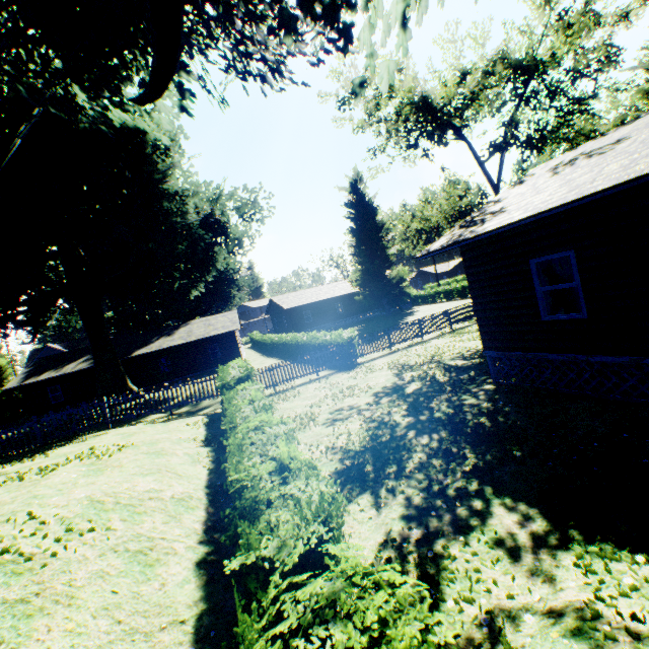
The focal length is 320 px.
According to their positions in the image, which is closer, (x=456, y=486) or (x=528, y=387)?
(x=456, y=486)

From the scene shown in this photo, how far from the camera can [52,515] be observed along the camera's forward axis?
18.6 feet

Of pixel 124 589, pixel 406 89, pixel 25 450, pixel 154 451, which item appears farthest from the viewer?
pixel 406 89

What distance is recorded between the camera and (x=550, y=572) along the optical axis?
3.86m

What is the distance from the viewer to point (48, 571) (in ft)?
15.1

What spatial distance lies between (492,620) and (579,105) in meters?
23.3

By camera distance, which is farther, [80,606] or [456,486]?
[456,486]

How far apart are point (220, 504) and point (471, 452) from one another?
550cm

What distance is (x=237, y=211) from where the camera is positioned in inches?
1090

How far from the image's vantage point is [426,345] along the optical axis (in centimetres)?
1884

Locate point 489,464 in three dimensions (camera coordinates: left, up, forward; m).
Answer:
(-3.13, -2.67, 6.16)

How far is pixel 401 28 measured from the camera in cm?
667

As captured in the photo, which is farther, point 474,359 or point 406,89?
point 406,89

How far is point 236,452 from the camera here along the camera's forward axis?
5.17 metres

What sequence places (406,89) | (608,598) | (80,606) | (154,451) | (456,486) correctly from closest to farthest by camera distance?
(608,598) < (80,606) < (456,486) < (154,451) < (406,89)

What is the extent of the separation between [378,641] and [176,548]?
4852 millimetres

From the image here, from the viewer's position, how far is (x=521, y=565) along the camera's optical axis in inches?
159

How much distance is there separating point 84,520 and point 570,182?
11779mm

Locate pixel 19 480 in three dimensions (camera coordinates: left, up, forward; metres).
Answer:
(7.05, -3.60, 7.51)

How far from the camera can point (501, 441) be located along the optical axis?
22.6ft

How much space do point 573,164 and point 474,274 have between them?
3.72 metres

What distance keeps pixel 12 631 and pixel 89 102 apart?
26.0m

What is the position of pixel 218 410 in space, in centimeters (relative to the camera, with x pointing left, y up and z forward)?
(526, -425, 1609)
